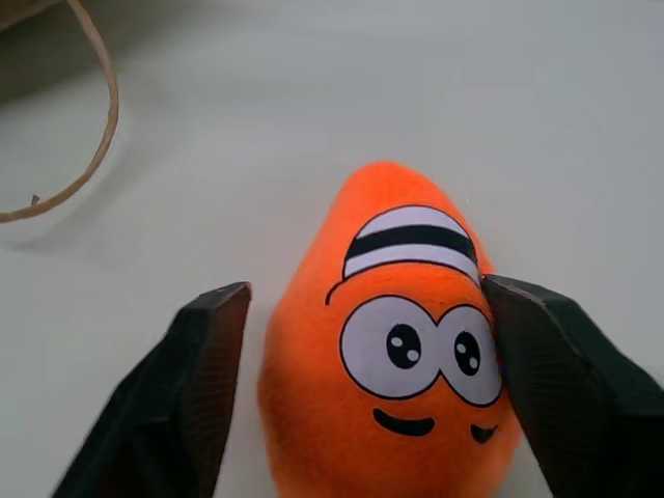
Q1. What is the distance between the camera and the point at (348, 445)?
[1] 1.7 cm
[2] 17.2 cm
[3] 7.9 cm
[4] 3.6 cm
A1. [3] 7.9 cm

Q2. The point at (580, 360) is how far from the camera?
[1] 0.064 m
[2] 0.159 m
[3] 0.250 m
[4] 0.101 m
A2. [1] 0.064 m

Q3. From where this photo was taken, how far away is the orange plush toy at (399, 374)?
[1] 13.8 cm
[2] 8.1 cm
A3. [2] 8.1 cm

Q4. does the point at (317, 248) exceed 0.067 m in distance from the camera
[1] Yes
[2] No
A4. [1] Yes

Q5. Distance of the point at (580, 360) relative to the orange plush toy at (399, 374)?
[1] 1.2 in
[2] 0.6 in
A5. [1] 1.2 in

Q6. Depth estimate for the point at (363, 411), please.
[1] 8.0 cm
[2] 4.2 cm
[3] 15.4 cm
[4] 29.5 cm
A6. [1] 8.0 cm

